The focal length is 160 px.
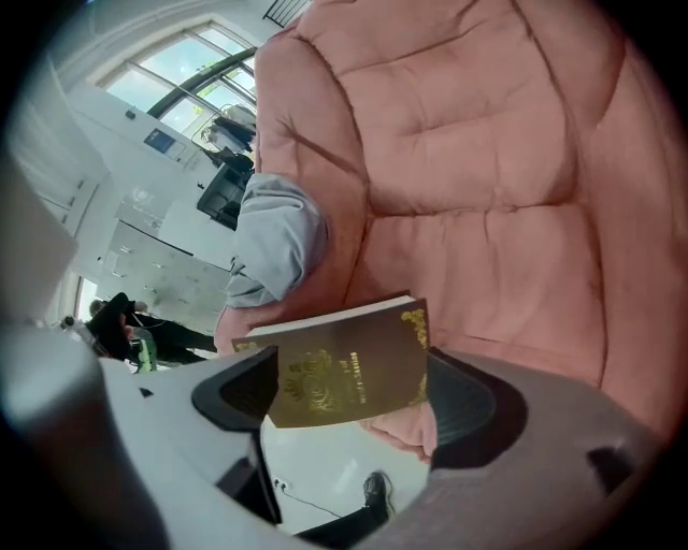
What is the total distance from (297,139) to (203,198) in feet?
7.761

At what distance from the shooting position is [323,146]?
0.255 metres

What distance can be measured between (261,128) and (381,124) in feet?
0.743

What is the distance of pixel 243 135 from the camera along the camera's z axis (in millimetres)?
1917

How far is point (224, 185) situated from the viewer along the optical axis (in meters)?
1.947

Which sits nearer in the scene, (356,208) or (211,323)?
(356,208)

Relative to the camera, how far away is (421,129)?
19.8 cm

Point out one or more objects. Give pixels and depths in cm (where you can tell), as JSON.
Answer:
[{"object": "book", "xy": [344, 365]}, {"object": "pink padded seat", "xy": [485, 247], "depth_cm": 19.2}, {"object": "grey garment", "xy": [273, 243]}]

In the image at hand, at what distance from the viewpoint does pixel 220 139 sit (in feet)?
5.712

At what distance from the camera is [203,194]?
62.99 inches

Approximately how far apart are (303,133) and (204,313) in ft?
7.693

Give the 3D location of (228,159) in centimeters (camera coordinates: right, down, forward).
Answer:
(-176.1, -166.7, 184.6)

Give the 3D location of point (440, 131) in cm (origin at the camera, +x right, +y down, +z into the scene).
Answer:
(14.7, -21.6, 18.5)

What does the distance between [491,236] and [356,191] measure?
24.1 centimetres

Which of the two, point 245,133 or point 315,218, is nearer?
point 315,218

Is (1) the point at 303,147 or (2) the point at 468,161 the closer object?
(2) the point at 468,161

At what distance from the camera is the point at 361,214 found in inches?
12.08

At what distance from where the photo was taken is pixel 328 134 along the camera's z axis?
0.807ft
